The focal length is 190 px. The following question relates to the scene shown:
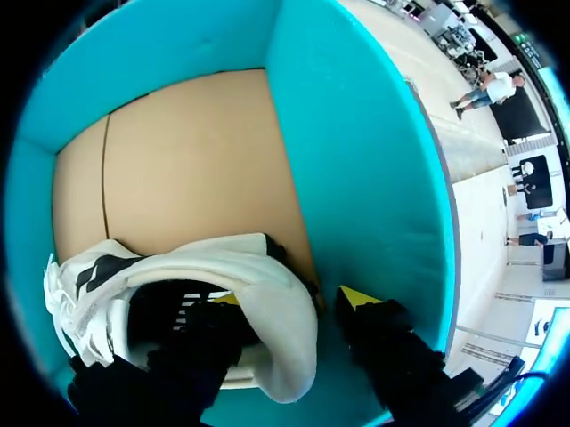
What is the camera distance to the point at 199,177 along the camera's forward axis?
15.0 cm

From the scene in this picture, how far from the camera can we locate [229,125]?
0.520ft

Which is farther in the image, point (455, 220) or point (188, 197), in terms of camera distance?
point (455, 220)

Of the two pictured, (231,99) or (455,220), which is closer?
(231,99)

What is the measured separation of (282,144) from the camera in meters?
0.173

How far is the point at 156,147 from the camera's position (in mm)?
137

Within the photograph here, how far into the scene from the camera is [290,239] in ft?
0.563

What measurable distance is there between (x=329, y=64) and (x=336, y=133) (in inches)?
1.64

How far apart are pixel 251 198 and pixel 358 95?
4.85 inches

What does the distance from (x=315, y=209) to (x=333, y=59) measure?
0.108m

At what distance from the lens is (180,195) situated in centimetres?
14.5

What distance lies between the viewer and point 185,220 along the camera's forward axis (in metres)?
0.146

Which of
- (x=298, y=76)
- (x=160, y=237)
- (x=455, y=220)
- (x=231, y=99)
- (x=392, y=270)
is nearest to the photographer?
(x=392, y=270)

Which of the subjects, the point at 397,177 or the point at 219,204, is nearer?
the point at 397,177

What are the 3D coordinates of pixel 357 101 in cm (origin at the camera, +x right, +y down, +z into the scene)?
(2.7, -5.3, 6.9)

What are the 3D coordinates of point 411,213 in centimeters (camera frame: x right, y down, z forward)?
(4.3, -0.2, 6.2)

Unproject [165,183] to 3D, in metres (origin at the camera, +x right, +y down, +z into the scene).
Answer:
(-0.123, -0.033, 0.141)

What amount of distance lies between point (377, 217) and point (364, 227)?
0.041 feet

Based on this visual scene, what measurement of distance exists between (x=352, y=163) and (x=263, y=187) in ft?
0.319

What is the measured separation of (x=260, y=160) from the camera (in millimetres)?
166

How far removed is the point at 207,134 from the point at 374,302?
0.619 feet

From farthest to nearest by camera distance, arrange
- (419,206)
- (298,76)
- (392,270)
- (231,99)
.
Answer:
(231,99), (298,76), (392,270), (419,206)

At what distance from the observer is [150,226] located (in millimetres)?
135
